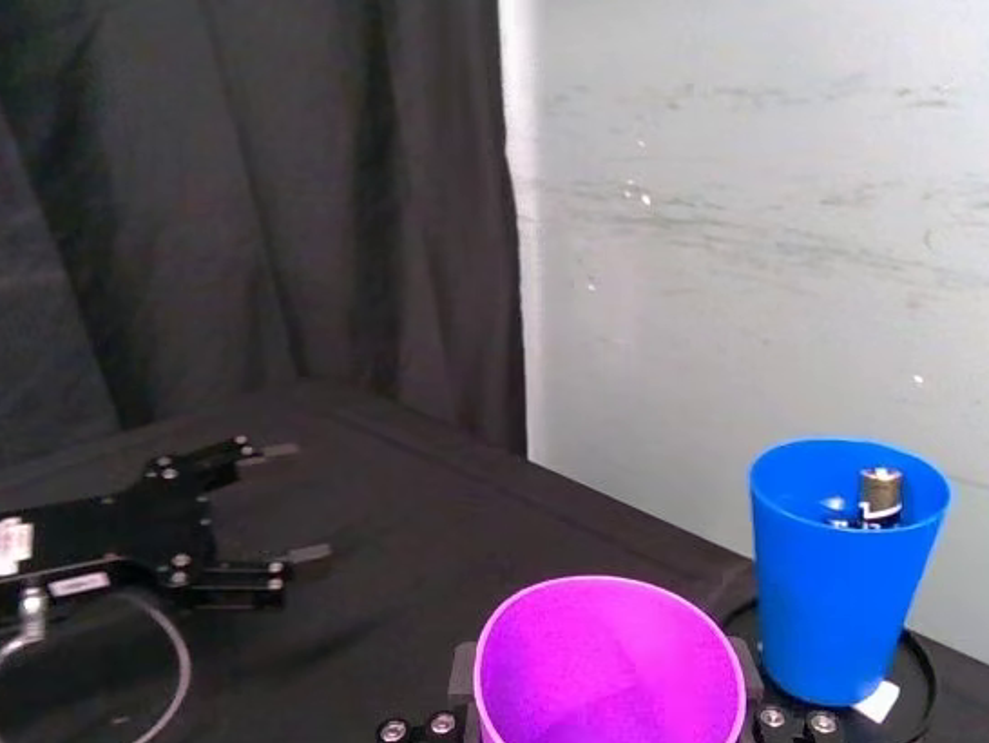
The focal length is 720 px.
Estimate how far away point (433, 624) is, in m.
0.455
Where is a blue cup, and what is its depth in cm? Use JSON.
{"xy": [835, 588], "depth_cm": 22.3}
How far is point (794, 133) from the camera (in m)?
0.668
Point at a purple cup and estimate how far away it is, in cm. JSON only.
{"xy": [607, 684], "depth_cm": 16.9}
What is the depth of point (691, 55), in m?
0.712
